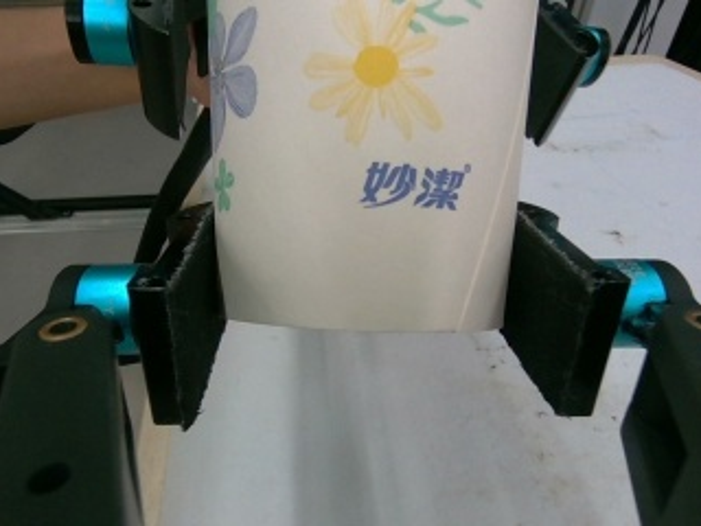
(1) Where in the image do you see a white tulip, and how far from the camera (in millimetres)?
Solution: White tulip not visible
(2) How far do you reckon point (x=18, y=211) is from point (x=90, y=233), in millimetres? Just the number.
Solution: 263
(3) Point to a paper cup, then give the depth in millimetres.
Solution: (x=371, y=165), 72 mm
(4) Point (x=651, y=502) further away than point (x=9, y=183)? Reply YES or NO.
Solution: NO
